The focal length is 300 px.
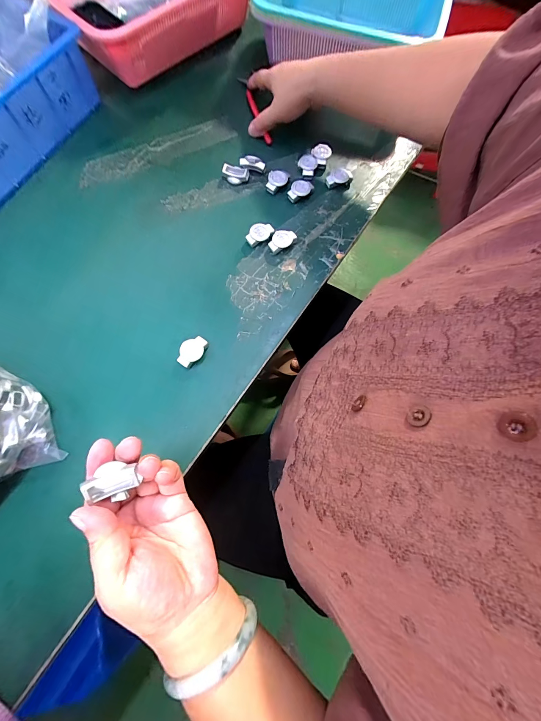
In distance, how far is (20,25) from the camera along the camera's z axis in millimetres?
372

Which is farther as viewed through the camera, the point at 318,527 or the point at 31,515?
the point at 31,515

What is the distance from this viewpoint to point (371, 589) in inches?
5.72

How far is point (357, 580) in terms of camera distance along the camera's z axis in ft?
0.50

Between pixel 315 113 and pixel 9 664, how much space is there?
26.19 inches

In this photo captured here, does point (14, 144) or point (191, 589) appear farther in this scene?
point (14, 144)

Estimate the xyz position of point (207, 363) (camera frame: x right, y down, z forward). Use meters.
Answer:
(-0.073, 0.004, 0.340)

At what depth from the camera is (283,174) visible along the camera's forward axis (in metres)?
0.40

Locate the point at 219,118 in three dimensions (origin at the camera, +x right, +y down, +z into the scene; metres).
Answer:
(-0.076, -0.363, 0.445)

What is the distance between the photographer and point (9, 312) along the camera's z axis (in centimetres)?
35.3

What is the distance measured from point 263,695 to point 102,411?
0.28 m

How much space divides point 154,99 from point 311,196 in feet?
0.95

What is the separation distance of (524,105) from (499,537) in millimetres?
296

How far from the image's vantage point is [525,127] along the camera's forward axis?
0.708 ft

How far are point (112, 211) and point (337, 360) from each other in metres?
0.37

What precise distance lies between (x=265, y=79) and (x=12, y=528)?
23.89 inches

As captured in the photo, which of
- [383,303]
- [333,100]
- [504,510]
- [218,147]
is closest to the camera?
[504,510]

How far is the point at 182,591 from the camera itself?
0.629ft

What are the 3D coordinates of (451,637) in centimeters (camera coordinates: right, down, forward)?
(7.3, 11.1, 11.9)

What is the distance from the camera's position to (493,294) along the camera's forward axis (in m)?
0.16

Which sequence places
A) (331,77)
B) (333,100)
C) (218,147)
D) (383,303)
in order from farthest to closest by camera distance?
1. (218,147)
2. (333,100)
3. (331,77)
4. (383,303)

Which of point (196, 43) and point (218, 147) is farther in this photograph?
point (196, 43)

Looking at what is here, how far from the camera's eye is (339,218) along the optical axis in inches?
15.86
